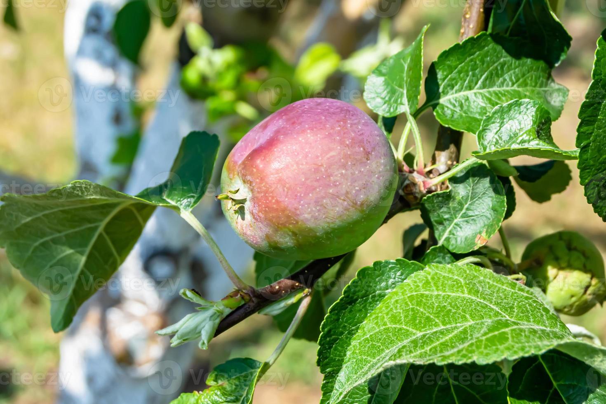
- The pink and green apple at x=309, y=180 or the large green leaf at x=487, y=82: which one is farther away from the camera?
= large green leaf
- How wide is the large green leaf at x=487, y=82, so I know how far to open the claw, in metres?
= 0.038
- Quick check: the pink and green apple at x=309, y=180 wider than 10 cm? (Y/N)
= N
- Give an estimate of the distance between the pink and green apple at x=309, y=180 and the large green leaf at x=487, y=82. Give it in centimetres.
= 9.0
